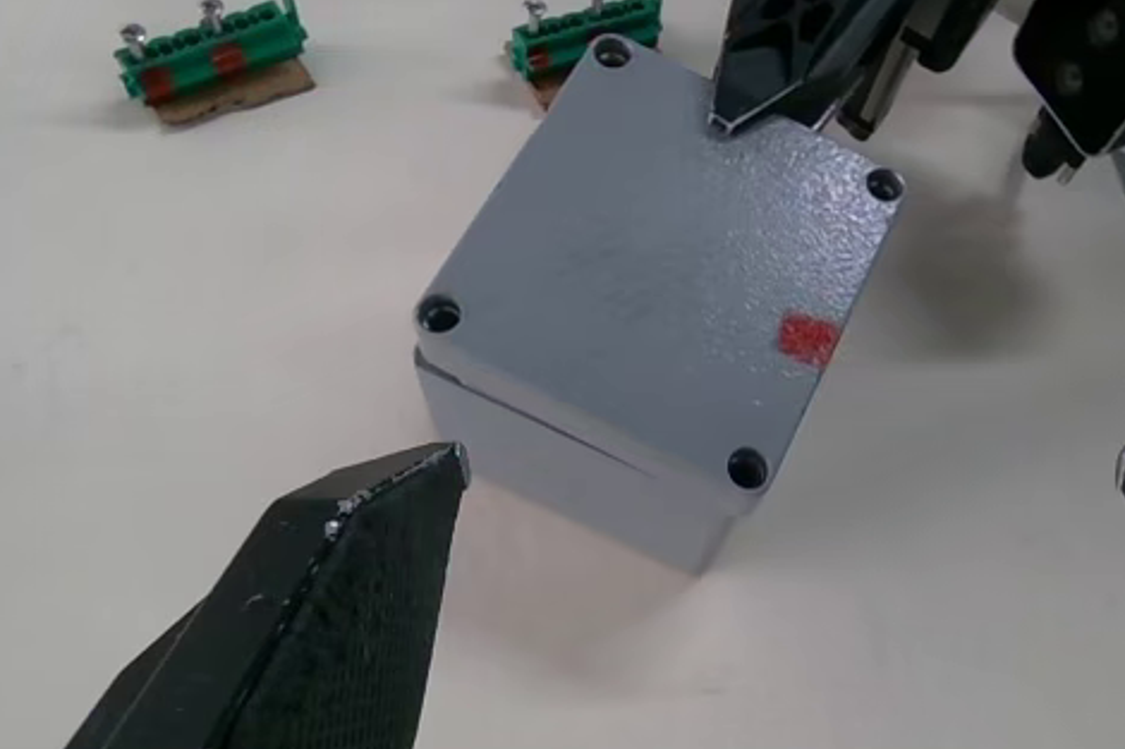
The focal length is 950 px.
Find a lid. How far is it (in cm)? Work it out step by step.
Pixel: (654, 238)
Edge pixels: (499, 189), (829, 354)
Span in pixels = √((829 − 499)² + (354 − 189)²) = 369 px
True span ≈ 6.8 cm
Depth = focal length × true span ÷ span in pixels = 950 × 6.8 ÷ 369 = 17.5 cm
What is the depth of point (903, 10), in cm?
21.3
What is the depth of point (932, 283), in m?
0.262
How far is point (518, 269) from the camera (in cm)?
16.9
